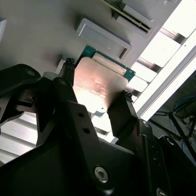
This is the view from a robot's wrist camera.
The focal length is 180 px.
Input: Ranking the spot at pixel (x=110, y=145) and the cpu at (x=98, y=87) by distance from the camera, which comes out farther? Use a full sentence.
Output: Between the spot at pixel (x=110, y=145) and the cpu at (x=98, y=87), the object deeper in the scene is the cpu at (x=98, y=87).
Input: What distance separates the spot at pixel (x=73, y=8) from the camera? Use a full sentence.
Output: Looking through the camera, the spot at pixel (x=73, y=8) is about 17.7 cm away.
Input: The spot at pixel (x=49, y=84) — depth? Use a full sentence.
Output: From the viewpoint of this photo, the spot at pixel (x=49, y=84) is 10.9 cm away.
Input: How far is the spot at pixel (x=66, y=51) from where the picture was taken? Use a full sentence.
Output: The spot at pixel (x=66, y=51) appears at a camera distance of 20.0 cm.
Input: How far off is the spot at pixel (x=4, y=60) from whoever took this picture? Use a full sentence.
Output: From where the picture was taken, the spot at pixel (x=4, y=60) is about 20.1 cm away.
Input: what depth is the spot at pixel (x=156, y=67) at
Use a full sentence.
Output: The distance between the camera and the spot at pixel (x=156, y=67) comes out to 22.6 cm.
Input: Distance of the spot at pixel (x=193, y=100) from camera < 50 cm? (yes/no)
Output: no
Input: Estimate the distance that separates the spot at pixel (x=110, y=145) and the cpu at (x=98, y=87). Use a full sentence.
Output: The distance from the spot at pixel (x=110, y=145) to the cpu at (x=98, y=87) is 7.0 cm.
